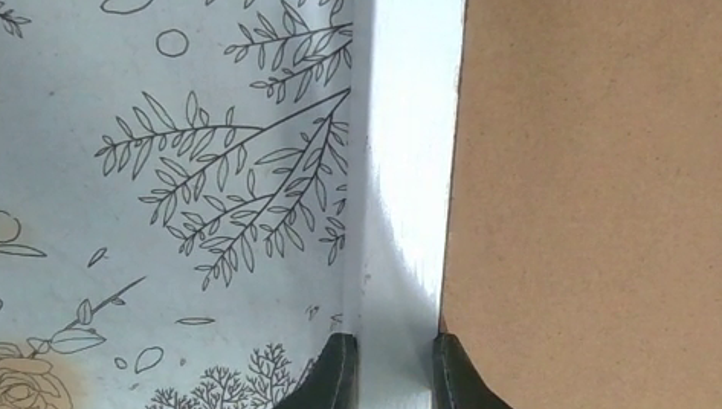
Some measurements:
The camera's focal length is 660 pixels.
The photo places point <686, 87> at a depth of 14.3 centimeters.
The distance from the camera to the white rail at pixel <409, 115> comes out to 13.2 centimeters.
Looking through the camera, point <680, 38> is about 14.1 centimeters away.
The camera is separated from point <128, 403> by 16.3 centimeters.
